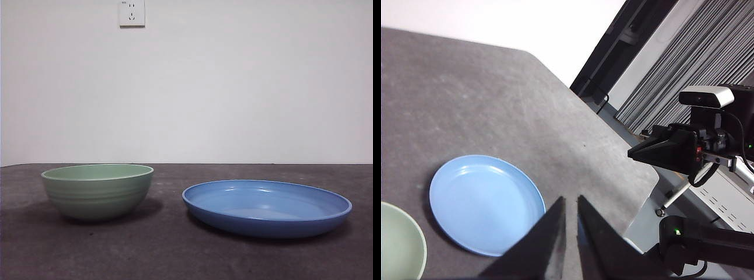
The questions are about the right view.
Operator: which direction should the robot hand go, and how much, to face the bowl at [398, 244] straight on
Tell me briefly.
Robot: Correction is 0.210 metres left and 0.159 metres down.
Operator: how far left-right is the plate at [485, 201] relative to the hand
Tell me briefly.
Robot: Looks like 0.150 metres left.
Operator: What distance along the pointing axis separates the jaws from the bowl at [398, 244]? Tell me briefly.
Robot: Roughly 0.150 metres.
